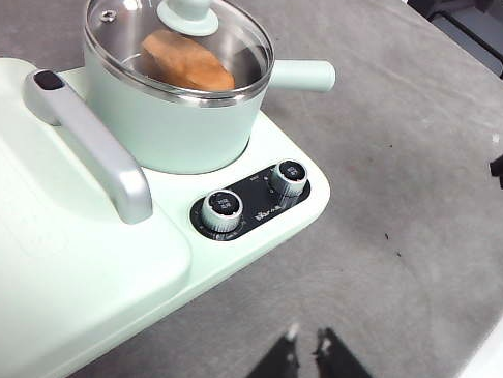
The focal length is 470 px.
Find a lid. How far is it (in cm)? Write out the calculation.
Pixel: (125, 11)
Endpoints: (87, 42), (270, 42)
Size in the image = 270 − 87 = 183 px
Physical size ≈ 15.6 cm
Distance from the camera = focal length × physical size / size in the image = 470 × 15.6 / 183 = 40.1 cm
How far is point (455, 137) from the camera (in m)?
0.720
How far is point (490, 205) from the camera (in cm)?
64.9
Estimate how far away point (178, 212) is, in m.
0.401
